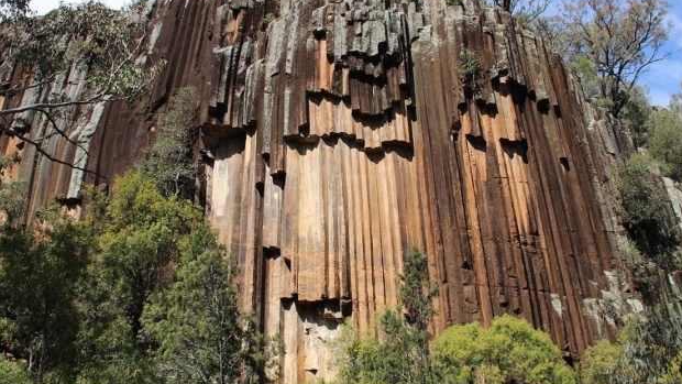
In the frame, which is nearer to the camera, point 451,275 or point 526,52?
point 451,275

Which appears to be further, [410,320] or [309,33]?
[309,33]

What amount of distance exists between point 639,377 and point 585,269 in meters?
4.92

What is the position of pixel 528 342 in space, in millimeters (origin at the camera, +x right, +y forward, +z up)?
(4701, 16268, -3774)

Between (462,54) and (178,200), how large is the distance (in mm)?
11064

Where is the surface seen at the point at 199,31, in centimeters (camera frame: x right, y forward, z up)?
(-589, 2695, 670)

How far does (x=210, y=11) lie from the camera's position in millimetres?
27189

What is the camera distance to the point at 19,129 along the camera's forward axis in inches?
1092

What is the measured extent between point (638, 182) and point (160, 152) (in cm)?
1717

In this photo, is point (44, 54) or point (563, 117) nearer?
point (44, 54)

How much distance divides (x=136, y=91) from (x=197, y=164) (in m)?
8.81

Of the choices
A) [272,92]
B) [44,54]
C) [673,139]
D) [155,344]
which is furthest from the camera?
[673,139]

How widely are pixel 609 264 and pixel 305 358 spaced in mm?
10460

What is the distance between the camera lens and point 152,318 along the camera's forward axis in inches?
637

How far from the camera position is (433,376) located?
44.8 ft

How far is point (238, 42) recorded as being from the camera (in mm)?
24851

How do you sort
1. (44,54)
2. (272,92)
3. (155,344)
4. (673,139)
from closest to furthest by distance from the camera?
(44,54)
(155,344)
(272,92)
(673,139)

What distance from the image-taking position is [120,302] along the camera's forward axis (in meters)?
17.8

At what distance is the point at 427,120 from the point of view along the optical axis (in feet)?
70.7

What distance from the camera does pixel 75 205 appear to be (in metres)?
24.3

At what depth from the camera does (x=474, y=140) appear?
21.5 m

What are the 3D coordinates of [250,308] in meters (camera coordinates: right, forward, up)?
(-2.60, 18.66, -3.34)

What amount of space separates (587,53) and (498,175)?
1817 centimetres
